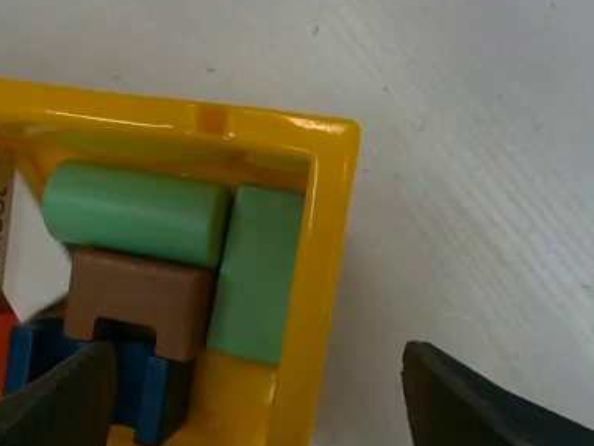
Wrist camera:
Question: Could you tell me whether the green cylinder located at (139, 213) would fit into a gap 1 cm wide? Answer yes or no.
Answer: No

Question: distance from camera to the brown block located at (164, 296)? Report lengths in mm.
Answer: 182 mm

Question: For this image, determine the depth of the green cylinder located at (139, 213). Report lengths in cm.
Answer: 18.2 cm

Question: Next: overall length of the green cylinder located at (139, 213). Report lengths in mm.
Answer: 58 mm

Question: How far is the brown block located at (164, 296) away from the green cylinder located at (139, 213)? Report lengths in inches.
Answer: 1.0 in

